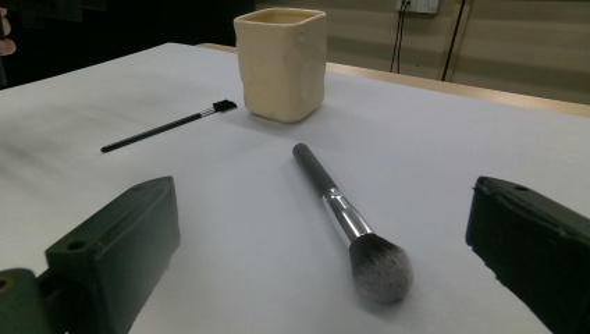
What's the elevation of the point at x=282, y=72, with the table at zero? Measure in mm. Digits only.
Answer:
64
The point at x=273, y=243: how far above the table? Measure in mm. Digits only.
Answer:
0
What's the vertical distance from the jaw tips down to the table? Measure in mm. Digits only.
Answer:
96
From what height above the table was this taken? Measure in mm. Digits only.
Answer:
168
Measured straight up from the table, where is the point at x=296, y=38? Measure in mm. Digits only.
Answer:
96
